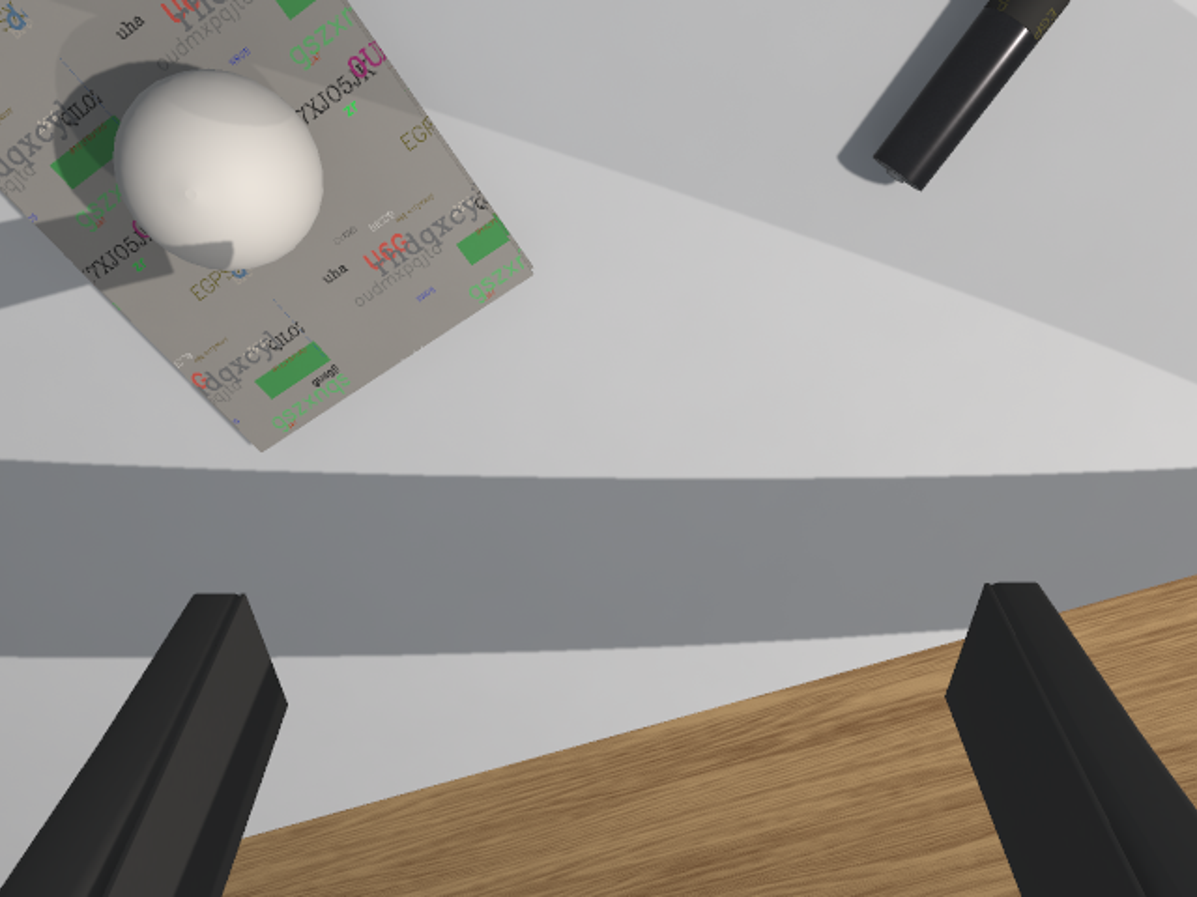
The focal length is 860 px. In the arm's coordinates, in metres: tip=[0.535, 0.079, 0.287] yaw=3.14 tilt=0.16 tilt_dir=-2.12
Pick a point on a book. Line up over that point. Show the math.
Book: pixel (221, 331)
Spot straight below the gripper: (553, 210)
Gap right in the picture: about -0.121 m
Gap up in the picture: about -0.036 m
Picture right, in the arm's axes = (cos(yaw), sin(yaw)) = (cos(3.14), sin(3.14)) = (-1.000, 0.002)
Picture up, in the arm's axes = (-sin(yaw), cos(yaw)) = (-0.002, -1.000)
Move = gap right * picture right + gap up * picture up = -0.121 * (-1.000, 0.002) + (-0.036) * (-0.002, -1.000) = (0.121, 0.036) m
New position = tip + move = (0.535, 0.079) + (0.121, 0.036) = (0.656, 0.115) m
Length of the move = sqrt(0.121^2 + 0.036^2) = 0.126 m
Lined up before the move (within 0.02 m)? 0.126 >= 0.02, so no
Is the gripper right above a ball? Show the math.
Ball: pixel (217, 169)
Spot straight below the gripper: (553, 210)
Gap right in the picture: about -0.091 m
Gap up in the picture: about 0.030 m
Picture right, in the arm's axes = (cos(yaw), sin(yaw)) = (cos(3.14), sin(3.14)) = (-1.000, 0.002)
Picture up, in the arm's axes = (-sin(yaw), cos(yaw)) = (-0.002, -1.000)
Move = gap right * picture right + gap up * picture up = -0.091 * (-1.000, 0.002) + 0.030 * (-0.002, -1.000) = (0.091, -0.030) m
New position = tip + move = (0.535, 0.079) + (0.091, -0.030) = (0.626, 0.049) m
Length of the move = sqrt(0.091^2 + (-0.030)^2) = 0.096 m
Lined up (within 0.02 m)? 0.096 >= 0.02, so no
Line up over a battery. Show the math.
Battery: pixel (964, 86)
Spot straight below the gripper: (553, 210)
Gap right in the picture: about 0.134 m
Gap up in the picture: about 0.039 m
Picture right, in the arm's axes = (cos(yaw), sin(yaw)) = (cos(3.14), sin(3.14)) = (-1.000, 0.002)
Picture up, in the arm's axes = (-sin(yaw), cos(yaw)) = (-0.002, -1.000)
Move = gap right * picture right + gap up * picture up = 0.134 * (-1.000, 0.002) + 0.039 * (-0.002, -1.000) = (-0.134, -0.039) m
New position = tip + move = (0.535, 0.079) + (-0.134, -0.039) = (0.401, 0.040) m
Length of the move = sqrt((-0.134)^2 + (-0.039)^2) = 0.140 m
Lined up before the move (within 0.02 m)? 0.140 >= 0.02, so no
